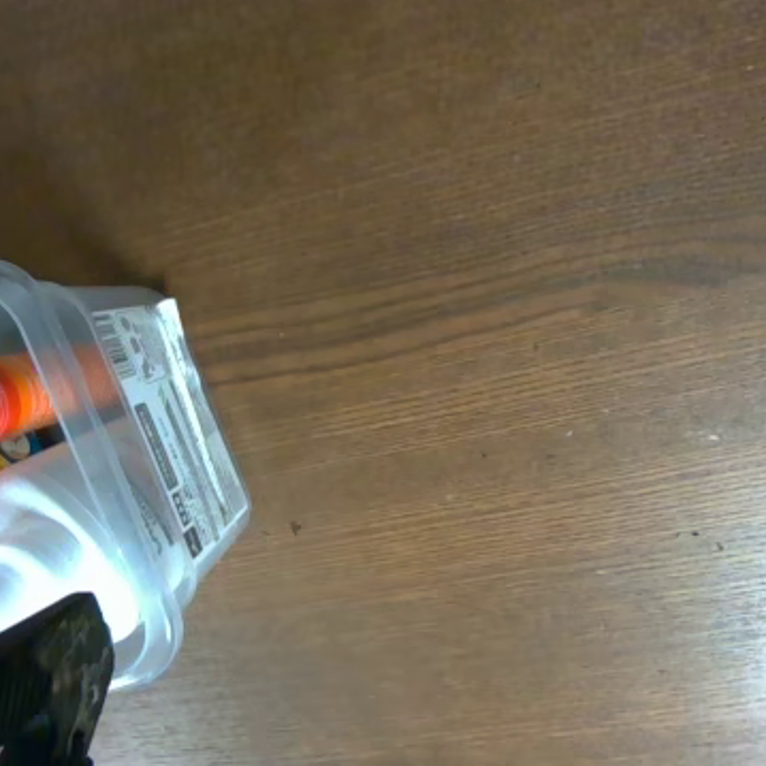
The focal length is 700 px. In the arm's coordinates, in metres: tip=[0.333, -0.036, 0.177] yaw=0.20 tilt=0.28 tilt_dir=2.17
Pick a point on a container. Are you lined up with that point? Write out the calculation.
Container: pixel (131, 489)
Spot straight below the gripper: (486, 389)
Offset right in the picture ≈ -0.106 m
Offset up in the picture ≈ -0.020 m
Picture right, in the arm's axes = (cos(yaw), sin(yaw)) = (cos(0.20), sin(0.20)) = (0.980, 0.199)
Picture up, in the arm's axes = (-sin(yaw), cos(yaw)) = (-0.199, 0.980)
Move = offset right × picture right + offset up × picture up = -0.106 × (0.980, 0.199) + (-0.020) × (-0.199, 0.980) = (-0.100, -0.041) m
Target = tip + move = (0.333, -0.036) + (-0.100, -0.041) = (0.233, -0.077) m
Length of the move = √((-0.100)² + (-0.041)²) = 0.108 m
Lined up (within 0.02 m)? 0.108 ≥ 0.02, so no
